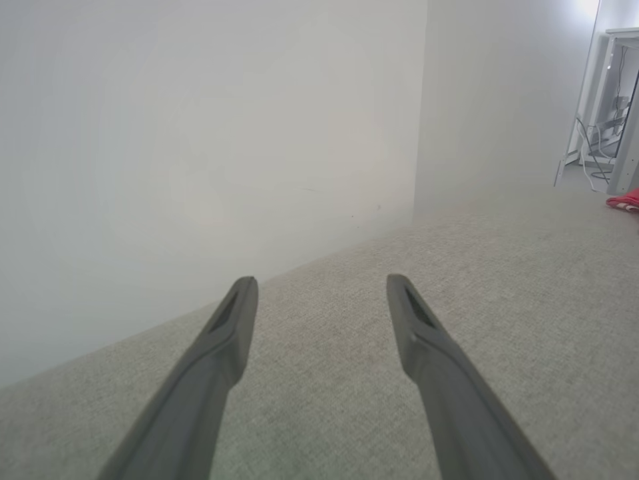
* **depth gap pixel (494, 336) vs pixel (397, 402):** 30 mm
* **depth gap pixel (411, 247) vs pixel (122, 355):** 99 mm
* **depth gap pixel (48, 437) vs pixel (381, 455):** 28 mm
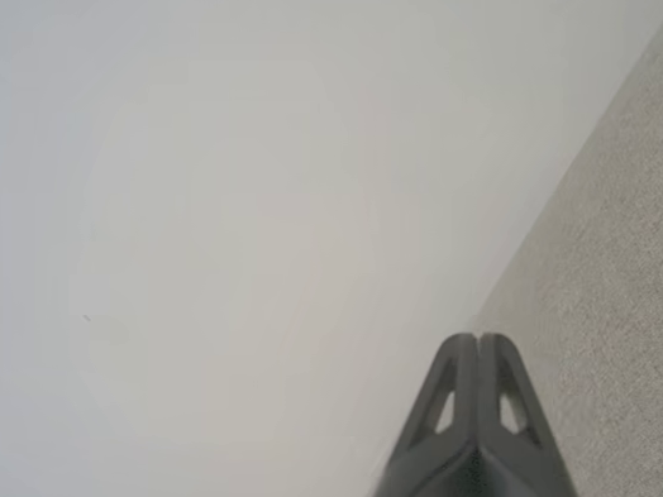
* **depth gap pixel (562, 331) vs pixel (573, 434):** 44 mm
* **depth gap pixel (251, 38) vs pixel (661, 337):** 321 mm
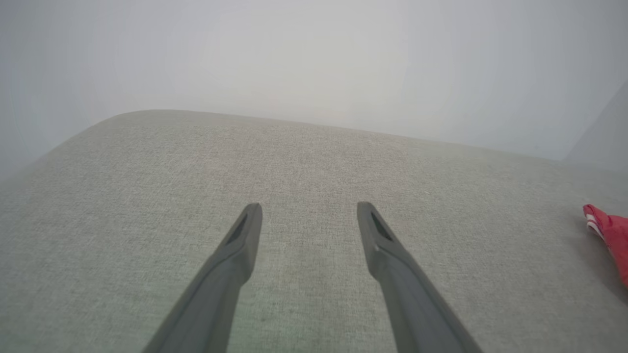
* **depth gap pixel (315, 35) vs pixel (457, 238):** 262 mm
